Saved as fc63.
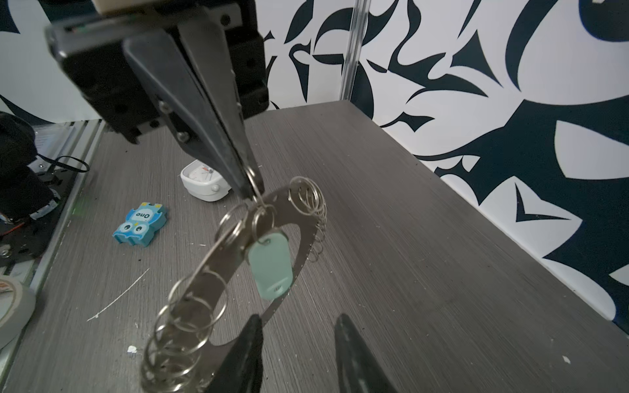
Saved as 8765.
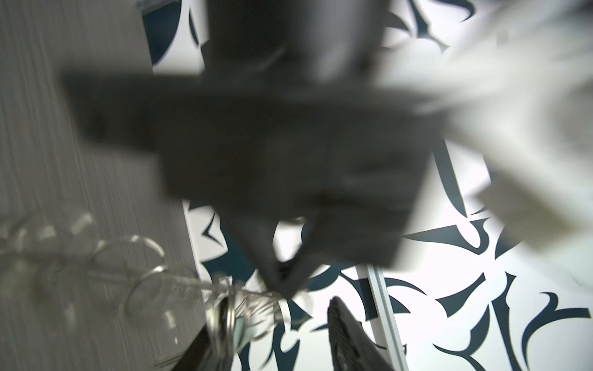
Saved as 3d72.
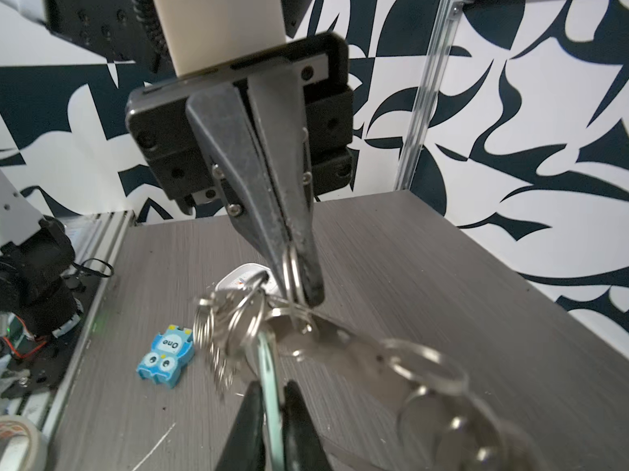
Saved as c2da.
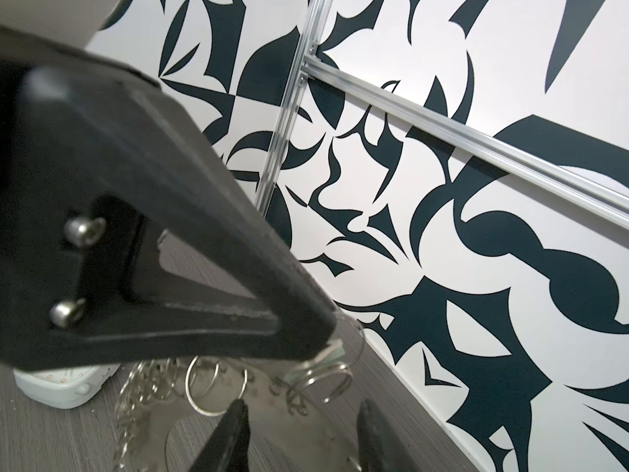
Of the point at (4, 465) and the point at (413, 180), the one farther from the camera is the point at (413, 180).
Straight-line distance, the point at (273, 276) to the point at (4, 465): 41.8 cm.
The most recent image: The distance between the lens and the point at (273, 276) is 7.3 cm.
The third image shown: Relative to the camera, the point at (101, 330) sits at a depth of 35.5 cm.
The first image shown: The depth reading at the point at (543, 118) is 35.2 cm.
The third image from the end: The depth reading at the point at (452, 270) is 45.8 cm.
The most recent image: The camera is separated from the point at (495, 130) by 46.5 cm.
